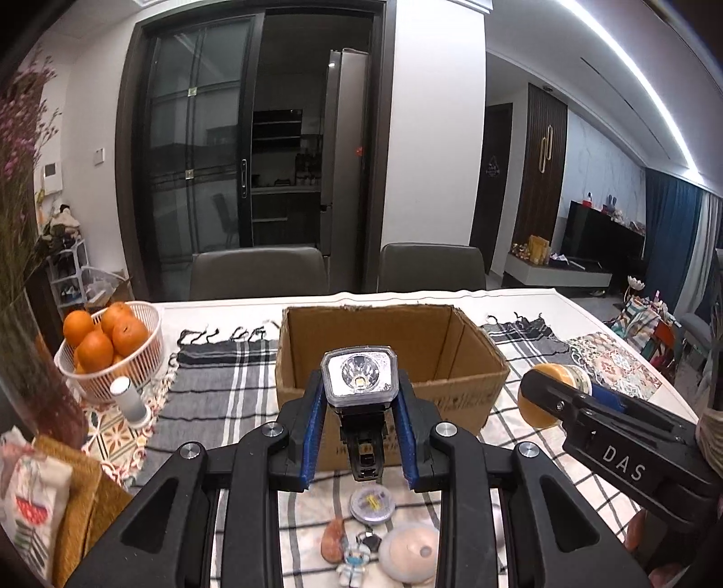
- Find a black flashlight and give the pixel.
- (359, 377)
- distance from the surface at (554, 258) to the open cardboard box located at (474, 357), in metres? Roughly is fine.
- 2.9 metres.
